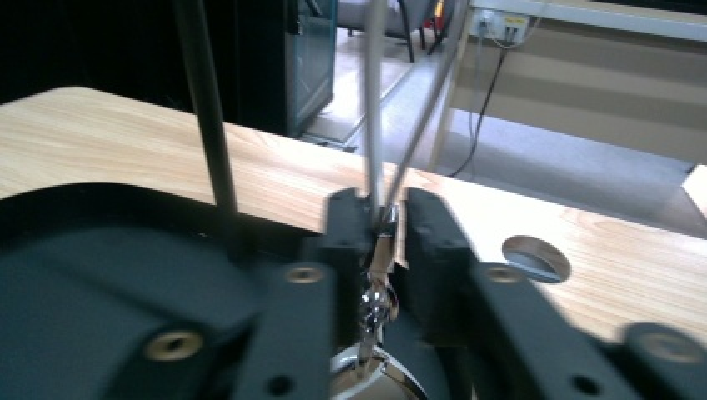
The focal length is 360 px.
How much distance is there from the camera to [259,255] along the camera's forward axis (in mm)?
241

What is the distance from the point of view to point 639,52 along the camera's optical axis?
39.46 inches

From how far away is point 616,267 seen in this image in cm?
26.6

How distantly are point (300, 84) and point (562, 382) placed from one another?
1598 mm

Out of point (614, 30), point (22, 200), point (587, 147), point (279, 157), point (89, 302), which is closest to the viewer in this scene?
point (89, 302)

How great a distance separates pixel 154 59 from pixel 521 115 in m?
1.27

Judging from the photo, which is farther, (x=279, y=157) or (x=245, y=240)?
(x=279, y=157)

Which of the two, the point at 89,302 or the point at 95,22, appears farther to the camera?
the point at 95,22

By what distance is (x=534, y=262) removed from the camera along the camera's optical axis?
264mm

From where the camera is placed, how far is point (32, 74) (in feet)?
3.37

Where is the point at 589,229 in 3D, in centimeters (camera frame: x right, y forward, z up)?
(19.9, 30.0, -2.4)

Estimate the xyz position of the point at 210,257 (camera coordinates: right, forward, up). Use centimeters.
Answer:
(-9.3, 23.7, -3.7)

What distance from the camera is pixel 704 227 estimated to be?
146.5 cm

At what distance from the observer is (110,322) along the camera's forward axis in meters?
0.19

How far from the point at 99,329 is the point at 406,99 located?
7.593ft

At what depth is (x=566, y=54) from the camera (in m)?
1.08

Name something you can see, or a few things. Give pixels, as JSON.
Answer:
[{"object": "metal keyring", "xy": [381, 250]}]

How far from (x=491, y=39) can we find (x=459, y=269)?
4.202 feet
